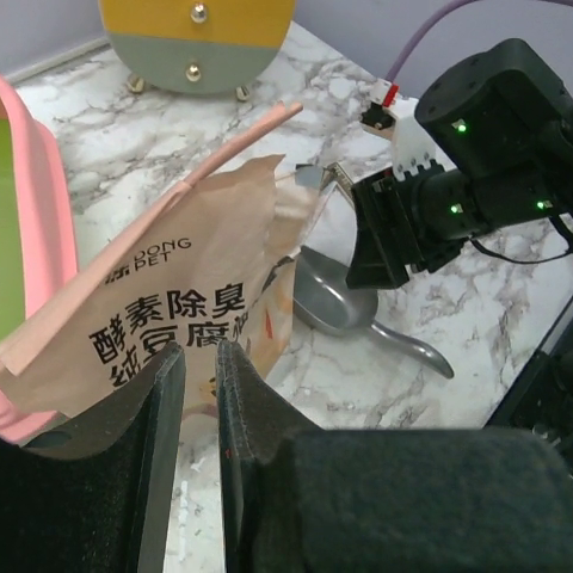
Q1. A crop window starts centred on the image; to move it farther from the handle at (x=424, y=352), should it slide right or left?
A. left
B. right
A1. A. left

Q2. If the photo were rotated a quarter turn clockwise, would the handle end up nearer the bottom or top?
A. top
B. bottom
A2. B. bottom

